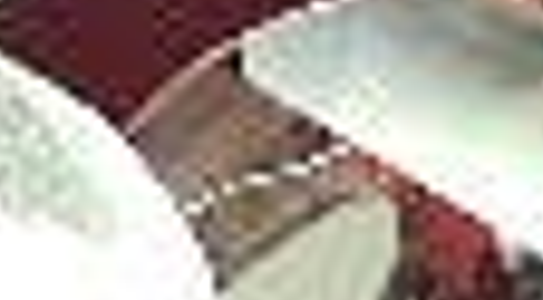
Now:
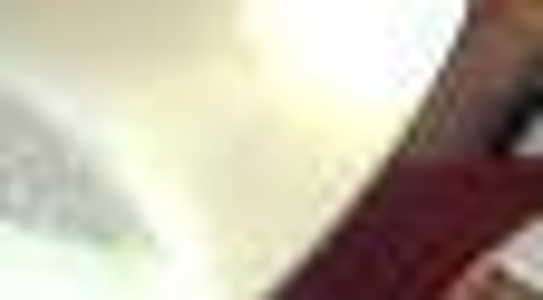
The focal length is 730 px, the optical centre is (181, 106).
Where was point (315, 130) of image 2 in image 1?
out of view
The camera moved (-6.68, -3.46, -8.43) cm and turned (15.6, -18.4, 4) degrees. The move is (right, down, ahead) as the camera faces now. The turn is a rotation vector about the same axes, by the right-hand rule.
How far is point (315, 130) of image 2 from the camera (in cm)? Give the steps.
In image 1: out of view, so can't triangulate
Estimated depth ≈ 46.1 cm
